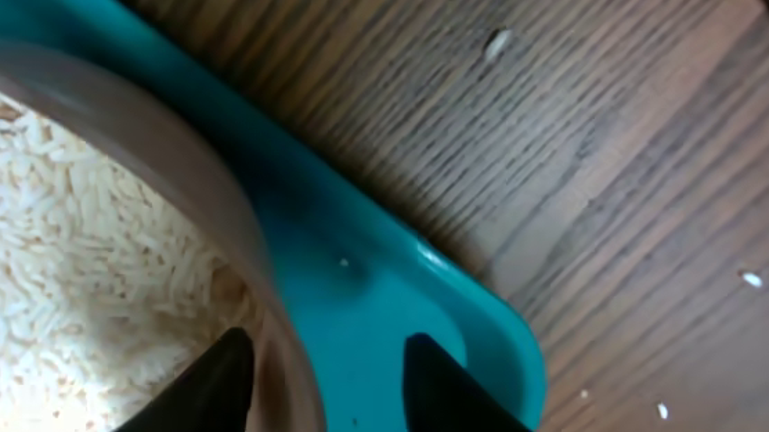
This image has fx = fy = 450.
<question>how far is the spot near (163, 136) off the gripper line vertically in the hand cam
I need it in centimeters. Round it. Write numbers in words.</question>
<answer>Up five centimetres.</answer>
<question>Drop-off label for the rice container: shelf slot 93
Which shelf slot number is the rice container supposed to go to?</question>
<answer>The rice container should go to shelf slot 93.</answer>
<question>Relative to the gripper, how far over to the left or right is the spot near (163, 136)? I need it in centimeters. Round it. Write numbers in words.</question>
<answer>Left three centimetres.</answer>
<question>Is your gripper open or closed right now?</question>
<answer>Open</answer>
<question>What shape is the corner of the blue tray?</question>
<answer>The corner of the blue tray is rounded.</answer>
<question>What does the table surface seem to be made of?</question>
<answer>Wood</answer>
